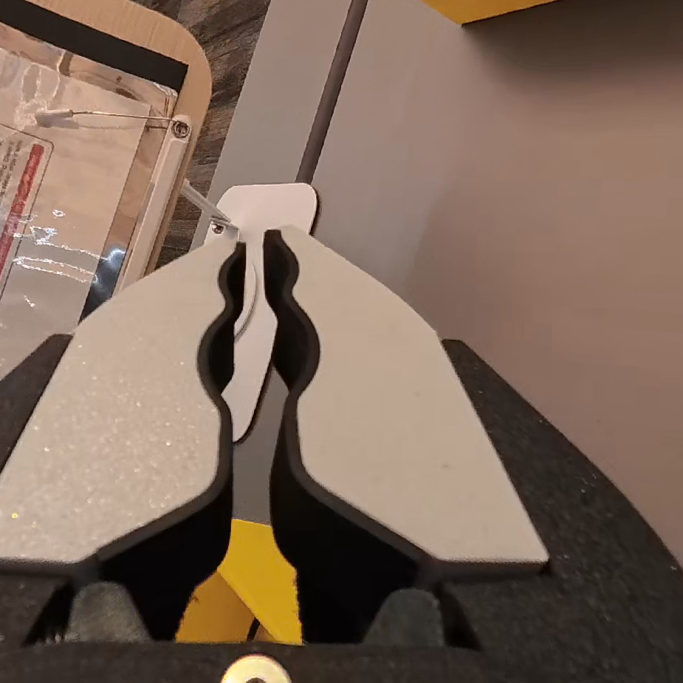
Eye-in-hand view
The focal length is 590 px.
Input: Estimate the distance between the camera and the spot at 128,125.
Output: 37.2 centimeters.
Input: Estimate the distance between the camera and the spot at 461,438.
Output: 8.3 centimeters.
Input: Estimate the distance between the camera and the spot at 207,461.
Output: 7.5 centimeters.
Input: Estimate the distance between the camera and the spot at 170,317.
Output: 9.6 centimeters.
